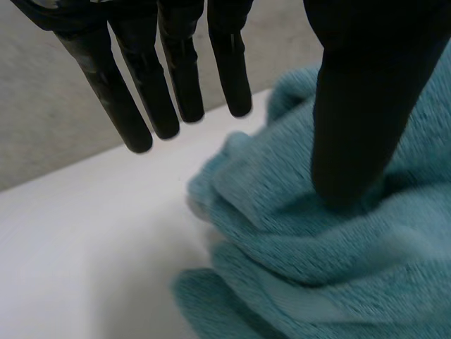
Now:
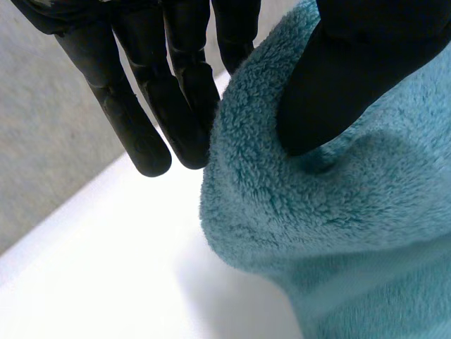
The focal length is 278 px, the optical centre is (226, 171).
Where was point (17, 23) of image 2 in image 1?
out of view
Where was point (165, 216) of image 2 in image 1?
[144, 241]
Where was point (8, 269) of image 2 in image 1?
out of view
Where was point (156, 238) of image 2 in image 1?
[125, 267]
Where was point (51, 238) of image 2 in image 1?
out of view
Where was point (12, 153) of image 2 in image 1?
out of view
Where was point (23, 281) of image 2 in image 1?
out of view
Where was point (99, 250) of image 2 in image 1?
[47, 260]
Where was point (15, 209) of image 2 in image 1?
out of view
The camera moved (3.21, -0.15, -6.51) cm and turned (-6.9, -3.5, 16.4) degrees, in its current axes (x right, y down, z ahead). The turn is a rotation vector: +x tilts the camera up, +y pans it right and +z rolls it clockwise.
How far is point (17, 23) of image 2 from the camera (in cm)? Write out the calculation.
In image 1: out of view, so can't triangulate
Estimated depth ~ 51.1 cm
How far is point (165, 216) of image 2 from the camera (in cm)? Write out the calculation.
In image 1: (144, 241)
Lens distortion: small
Without the rotation = (144, 241) rotated by (6.9, 3.5, -16.4) degrees = (181, 223)
Parallax in x = 181 - 165 = 16 px
Pixels from centre = 181 - 226 = -45 px
Depth = (focal length * move right - pixels from centre * move ahead) / parallax = (278 * 3.21 - (-45) * (-6.51)) / 16 = (892.38 - 292.95) / 16 = 599.43 / 16 = 37.5 cm
